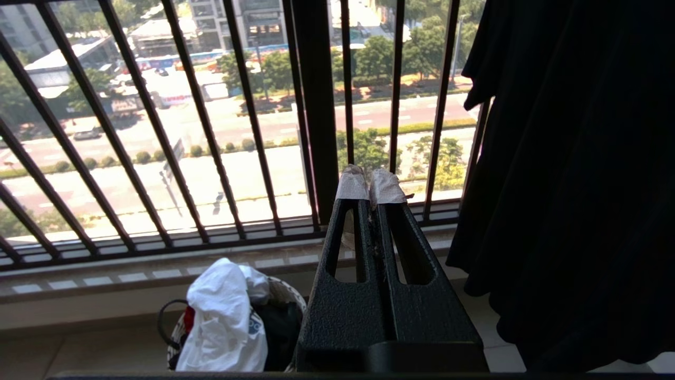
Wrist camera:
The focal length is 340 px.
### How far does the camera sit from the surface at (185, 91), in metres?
Approximately 0.849 m.

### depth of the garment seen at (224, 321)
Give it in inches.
Approximately 32.2 in.

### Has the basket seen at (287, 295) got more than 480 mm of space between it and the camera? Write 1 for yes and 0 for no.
1

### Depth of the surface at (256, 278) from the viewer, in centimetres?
Approximately 94.8 cm.

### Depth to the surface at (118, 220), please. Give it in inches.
Approximately 42.2 in.

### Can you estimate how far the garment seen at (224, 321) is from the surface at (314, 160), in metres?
Approximately 0.491 m.

